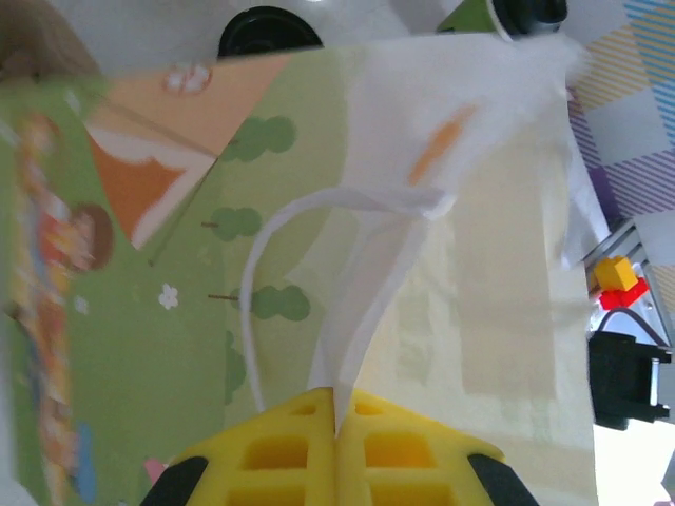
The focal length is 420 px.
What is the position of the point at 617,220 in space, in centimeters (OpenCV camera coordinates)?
(44.7, -5.3, 64.1)

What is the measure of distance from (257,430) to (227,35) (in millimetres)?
323

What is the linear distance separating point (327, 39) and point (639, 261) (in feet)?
1.902

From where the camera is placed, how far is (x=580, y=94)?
1.996 feet

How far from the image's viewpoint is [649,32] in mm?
516

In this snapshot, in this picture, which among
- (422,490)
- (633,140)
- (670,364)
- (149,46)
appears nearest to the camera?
(422,490)

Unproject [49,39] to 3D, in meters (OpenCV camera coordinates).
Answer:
(-0.176, -0.134, 0.255)

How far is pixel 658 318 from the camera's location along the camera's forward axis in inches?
25.90

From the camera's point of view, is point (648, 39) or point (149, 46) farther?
point (648, 39)

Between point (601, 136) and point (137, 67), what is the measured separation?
0.628 meters

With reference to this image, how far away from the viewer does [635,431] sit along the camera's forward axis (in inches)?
22.99

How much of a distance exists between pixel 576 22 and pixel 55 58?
2.082 feet

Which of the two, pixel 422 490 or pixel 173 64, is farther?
pixel 173 64

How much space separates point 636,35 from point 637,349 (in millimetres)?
414

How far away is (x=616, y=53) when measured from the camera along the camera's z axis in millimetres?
551

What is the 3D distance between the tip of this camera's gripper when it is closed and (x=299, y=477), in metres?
0.035

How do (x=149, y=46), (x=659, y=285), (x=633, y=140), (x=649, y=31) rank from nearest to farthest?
(x=149, y=46) → (x=649, y=31) → (x=633, y=140) → (x=659, y=285)

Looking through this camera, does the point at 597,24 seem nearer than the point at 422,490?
No

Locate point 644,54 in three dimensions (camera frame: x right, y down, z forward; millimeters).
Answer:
(403, -258, 528)

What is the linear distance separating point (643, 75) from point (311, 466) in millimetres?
687

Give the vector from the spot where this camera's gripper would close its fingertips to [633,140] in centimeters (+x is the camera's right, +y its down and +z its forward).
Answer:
(42.9, -19.7, 49.1)

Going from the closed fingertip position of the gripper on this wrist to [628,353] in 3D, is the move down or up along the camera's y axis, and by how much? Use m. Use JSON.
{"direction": "down", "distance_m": 0.056}

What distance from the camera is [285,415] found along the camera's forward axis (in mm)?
76

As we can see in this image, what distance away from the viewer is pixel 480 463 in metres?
0.060

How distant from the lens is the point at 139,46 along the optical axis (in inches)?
12.95

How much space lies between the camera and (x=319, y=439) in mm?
68

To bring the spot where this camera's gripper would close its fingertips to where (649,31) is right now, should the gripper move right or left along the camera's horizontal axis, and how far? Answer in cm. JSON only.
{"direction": "right", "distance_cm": 39.7}
